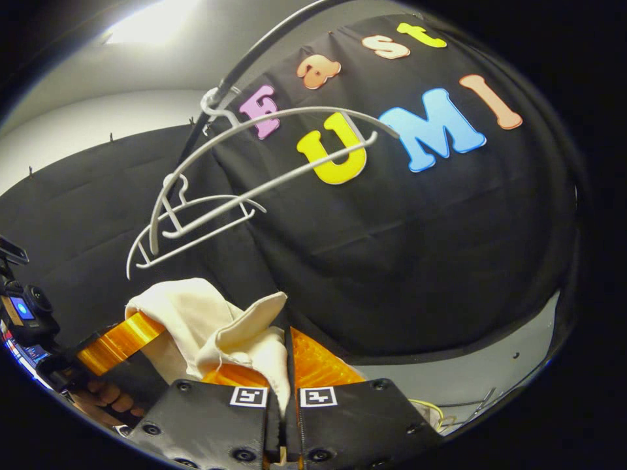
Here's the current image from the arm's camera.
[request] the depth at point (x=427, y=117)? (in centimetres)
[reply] 54.2
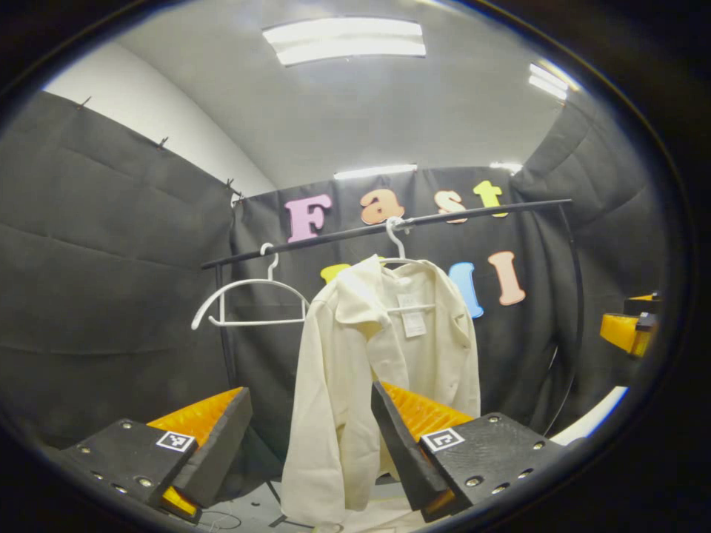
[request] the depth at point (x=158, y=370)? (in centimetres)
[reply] 58.0
